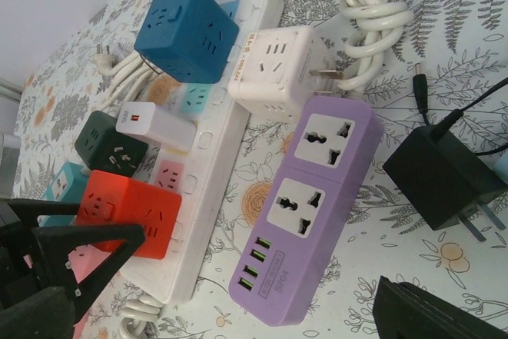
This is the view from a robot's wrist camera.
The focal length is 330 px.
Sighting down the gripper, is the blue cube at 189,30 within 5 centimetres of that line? No.
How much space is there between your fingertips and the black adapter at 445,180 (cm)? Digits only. 14.1
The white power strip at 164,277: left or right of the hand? left
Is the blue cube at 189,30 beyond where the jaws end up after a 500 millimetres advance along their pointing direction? No.
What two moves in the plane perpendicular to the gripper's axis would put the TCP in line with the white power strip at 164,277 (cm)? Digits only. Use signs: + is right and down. [-5.7, 12.0]
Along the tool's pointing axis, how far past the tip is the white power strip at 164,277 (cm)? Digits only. 15.1
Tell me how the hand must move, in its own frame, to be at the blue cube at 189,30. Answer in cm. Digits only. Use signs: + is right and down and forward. [-3.5, -7.2, 22.0]
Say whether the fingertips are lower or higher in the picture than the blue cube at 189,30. Lower.
